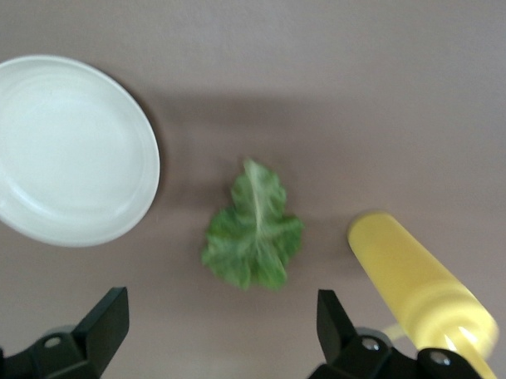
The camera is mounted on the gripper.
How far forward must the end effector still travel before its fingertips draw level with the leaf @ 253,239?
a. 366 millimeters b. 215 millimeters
b.

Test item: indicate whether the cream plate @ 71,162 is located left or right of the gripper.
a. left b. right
a.

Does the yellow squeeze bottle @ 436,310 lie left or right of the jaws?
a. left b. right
b.

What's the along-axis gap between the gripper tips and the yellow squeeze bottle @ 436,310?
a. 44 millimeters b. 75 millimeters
b.

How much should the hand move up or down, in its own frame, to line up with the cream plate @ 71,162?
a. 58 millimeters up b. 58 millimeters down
a.

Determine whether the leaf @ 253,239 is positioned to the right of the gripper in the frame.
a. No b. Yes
b.

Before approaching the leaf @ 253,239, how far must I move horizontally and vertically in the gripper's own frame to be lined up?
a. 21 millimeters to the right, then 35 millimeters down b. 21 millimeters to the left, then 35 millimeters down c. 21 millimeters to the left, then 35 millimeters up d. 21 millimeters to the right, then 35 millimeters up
a.

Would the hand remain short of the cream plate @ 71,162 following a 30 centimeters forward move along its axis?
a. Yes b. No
b.

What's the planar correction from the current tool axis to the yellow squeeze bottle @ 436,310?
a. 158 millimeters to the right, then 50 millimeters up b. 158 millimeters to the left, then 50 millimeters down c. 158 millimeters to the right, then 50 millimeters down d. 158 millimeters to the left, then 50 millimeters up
c.

